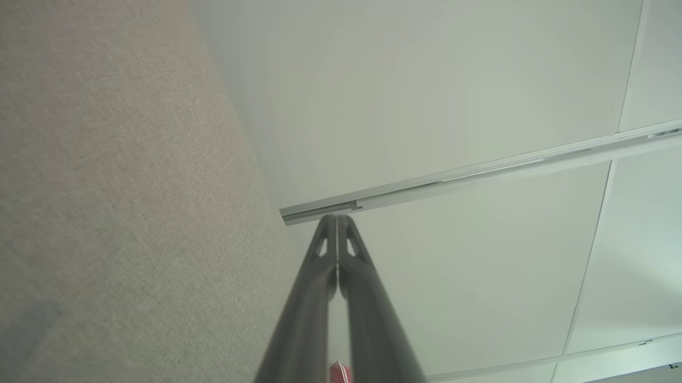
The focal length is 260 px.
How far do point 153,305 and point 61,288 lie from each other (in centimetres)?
6.1

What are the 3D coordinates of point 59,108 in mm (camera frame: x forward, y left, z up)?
(152, 176, 61)

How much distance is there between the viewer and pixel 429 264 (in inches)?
26.98

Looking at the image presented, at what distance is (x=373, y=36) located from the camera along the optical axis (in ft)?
1.495

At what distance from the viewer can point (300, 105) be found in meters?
0.515

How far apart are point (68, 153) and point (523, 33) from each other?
2.048 ft

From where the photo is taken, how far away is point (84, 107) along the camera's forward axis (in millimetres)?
167

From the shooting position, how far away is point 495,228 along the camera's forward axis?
618 millimetres

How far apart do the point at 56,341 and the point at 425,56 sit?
56.7 centimetres

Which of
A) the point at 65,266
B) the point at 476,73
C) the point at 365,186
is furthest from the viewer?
the point at 365,186

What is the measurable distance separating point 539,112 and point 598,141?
14.6cm

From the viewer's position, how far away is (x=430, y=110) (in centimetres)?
50.6

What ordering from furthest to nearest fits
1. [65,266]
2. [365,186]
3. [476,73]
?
[365,186]
[476,73]
[65,266]

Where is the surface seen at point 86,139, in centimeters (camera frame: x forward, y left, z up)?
(16.5, 16.9, 4.5)

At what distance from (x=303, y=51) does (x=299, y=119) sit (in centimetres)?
12.5

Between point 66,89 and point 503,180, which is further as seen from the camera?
point 503,180

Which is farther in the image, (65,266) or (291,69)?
(291,69)

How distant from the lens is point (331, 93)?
1.642 ft

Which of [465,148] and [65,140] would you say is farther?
[465,148]

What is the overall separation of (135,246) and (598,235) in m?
0.885

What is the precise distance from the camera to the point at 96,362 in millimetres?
142

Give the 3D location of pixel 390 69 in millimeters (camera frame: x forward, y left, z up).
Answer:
(478, -89, 252)

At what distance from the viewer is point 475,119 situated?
0.509m
